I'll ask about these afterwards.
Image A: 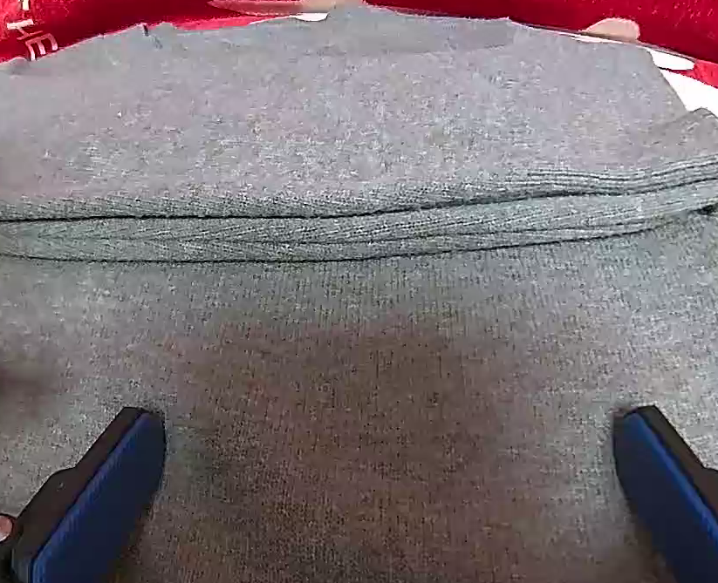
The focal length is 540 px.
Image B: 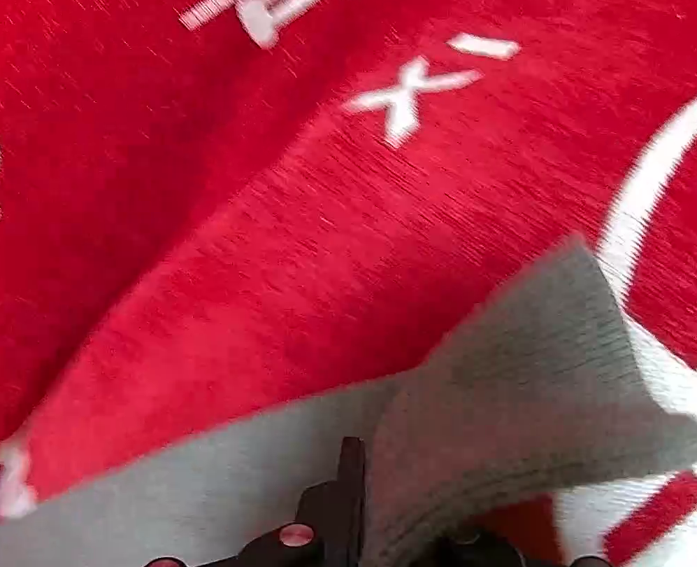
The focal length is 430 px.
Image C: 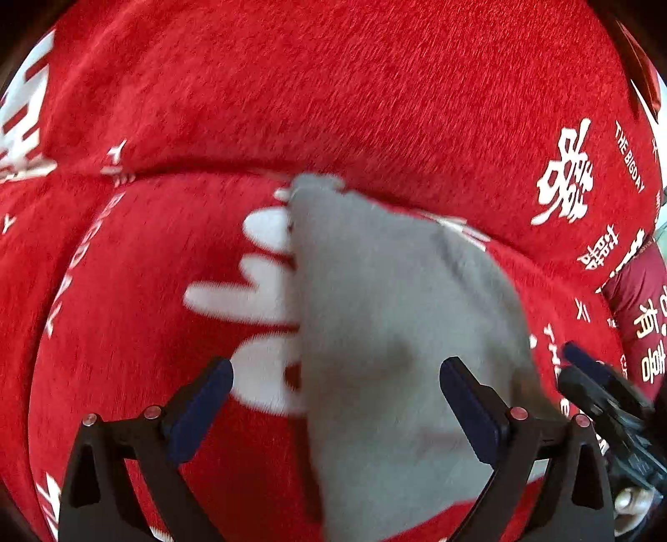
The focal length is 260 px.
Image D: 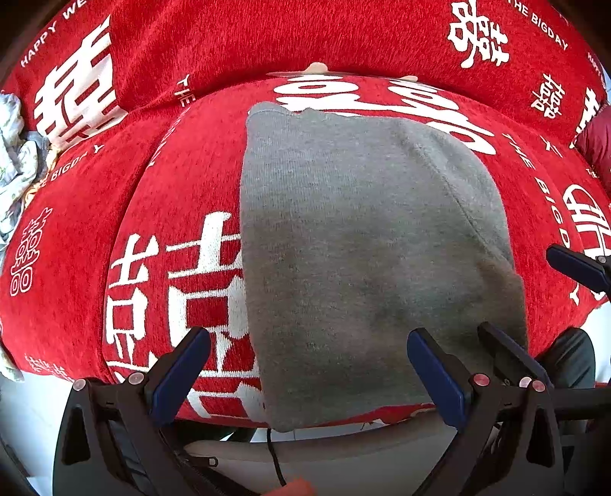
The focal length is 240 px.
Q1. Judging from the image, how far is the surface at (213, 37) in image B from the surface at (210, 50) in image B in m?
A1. 0.008 m

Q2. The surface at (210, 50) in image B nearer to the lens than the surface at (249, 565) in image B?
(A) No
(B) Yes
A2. (A) No

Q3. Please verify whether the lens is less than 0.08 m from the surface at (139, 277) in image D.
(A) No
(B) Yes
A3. (A) No

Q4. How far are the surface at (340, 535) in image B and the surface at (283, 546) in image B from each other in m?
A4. 0.013 m

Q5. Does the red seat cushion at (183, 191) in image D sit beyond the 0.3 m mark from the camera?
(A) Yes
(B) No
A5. (B) No

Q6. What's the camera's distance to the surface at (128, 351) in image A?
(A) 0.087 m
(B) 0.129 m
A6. (B) 0.129 m

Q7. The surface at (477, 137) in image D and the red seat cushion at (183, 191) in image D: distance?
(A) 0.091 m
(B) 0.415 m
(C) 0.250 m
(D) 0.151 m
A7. (B) 0.415 m

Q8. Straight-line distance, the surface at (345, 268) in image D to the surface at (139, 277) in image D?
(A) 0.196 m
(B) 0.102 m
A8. (A) 0.196 m

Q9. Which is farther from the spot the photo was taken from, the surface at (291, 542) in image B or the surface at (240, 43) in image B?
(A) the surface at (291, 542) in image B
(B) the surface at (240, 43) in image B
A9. (B) the surface at (240, 43) in image B

